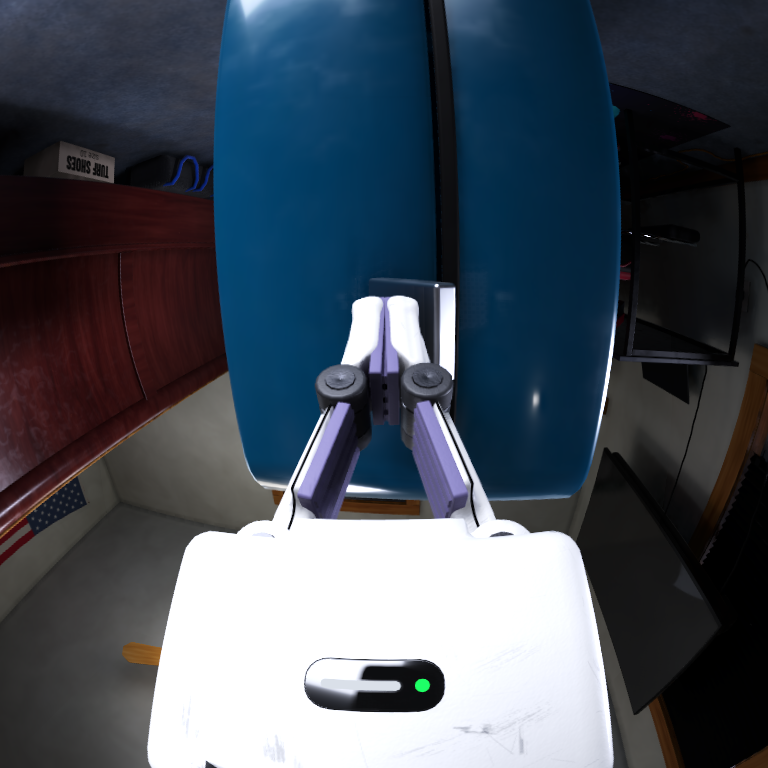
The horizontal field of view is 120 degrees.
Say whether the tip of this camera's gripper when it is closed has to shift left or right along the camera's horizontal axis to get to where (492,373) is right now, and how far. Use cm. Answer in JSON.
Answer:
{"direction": "right", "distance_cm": 5.9}

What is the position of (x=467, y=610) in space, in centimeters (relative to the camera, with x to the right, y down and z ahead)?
(1.2, 3.3, 4.5)

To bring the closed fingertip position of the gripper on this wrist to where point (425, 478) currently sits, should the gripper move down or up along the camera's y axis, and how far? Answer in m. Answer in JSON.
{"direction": "down", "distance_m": 0.042}

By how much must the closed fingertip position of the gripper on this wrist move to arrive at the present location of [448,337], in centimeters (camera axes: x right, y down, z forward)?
(2.4, -0.2, 0.2)

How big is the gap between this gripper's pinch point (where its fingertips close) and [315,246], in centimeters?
8.6

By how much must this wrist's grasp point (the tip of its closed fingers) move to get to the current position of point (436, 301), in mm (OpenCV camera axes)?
(19, -15, -4)

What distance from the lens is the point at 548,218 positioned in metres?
0.17

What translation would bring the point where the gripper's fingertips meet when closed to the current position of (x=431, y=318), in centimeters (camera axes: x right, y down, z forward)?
(1.7, -0.9, 0.0)

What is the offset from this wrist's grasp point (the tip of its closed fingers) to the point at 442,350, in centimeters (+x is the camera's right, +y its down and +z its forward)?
(2.2, 0.2, 0.3)

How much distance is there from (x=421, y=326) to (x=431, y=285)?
0.02 metres

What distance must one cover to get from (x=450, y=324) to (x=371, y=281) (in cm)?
5.7

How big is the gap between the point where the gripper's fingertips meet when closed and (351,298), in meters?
0.07

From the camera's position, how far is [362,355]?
110mm

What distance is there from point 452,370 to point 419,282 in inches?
1.46

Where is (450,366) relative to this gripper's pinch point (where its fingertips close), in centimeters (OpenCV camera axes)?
(2.5, 0.8, 0.7)

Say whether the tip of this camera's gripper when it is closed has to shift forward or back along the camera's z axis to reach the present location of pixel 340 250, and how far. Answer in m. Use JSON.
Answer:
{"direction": "forward", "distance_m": 0.049}

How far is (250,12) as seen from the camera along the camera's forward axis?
0.14m

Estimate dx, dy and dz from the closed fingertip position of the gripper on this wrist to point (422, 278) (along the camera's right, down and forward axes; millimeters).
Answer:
(19, -40, 50)

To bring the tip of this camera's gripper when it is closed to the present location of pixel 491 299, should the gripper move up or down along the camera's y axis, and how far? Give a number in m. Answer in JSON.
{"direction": "up", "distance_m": 0.029}

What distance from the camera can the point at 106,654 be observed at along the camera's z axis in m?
1.43
